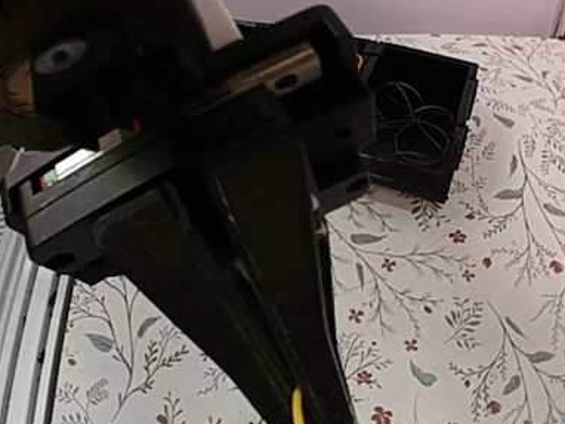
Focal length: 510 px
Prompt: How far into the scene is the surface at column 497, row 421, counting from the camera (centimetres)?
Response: 35.1 centimetres

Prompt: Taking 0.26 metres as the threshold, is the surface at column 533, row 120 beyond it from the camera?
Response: yes

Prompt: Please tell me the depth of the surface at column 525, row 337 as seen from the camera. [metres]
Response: 0.396 metres

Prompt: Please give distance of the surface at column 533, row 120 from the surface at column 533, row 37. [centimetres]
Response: 23.6 centimetres

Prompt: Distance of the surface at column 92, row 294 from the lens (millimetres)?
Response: 453 millimetres

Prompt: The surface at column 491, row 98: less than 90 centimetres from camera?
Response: yes

